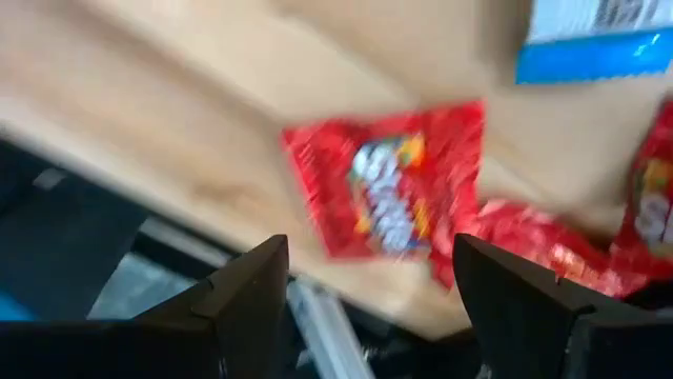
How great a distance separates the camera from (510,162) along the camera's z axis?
121mm

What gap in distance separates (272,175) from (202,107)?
0.129 feet

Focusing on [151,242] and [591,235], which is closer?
[591,235]

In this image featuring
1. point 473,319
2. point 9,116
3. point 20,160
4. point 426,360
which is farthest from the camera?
point 426,360

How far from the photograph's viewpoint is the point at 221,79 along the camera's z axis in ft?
0.394

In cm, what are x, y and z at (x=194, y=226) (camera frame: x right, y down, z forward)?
(-8.4, 2.1, 19.2)

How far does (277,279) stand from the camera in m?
0.090

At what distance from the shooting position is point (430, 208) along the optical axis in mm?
137

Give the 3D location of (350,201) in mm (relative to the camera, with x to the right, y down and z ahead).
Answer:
(3, 5, 142)

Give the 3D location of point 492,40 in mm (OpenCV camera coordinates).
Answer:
(42, -42, 95)

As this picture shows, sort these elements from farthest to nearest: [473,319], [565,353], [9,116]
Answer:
[9,116] > [473,319] > [565,353]

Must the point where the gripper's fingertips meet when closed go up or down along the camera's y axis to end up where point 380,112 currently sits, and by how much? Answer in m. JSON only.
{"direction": "up", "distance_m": 0.045}

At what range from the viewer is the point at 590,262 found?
0.135 metres

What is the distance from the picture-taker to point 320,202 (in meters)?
0.148

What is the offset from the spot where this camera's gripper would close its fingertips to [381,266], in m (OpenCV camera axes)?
(0.010, 0.023, 0.076)

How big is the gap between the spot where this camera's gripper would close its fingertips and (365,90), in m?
0.052

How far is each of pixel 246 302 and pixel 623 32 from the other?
0.354ft

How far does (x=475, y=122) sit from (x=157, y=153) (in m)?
0.135

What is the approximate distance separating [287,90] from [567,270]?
0.430 ft

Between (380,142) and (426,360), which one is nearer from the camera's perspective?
(380,142)

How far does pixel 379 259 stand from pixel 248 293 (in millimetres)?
117

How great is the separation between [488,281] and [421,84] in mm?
62

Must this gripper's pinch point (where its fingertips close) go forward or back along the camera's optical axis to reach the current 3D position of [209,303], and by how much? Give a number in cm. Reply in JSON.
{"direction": "back", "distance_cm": 4.7}

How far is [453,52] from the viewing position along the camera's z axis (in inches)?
3.89

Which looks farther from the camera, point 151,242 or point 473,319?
point 151,242

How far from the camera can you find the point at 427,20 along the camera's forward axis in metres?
0.094

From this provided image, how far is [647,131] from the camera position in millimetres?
104
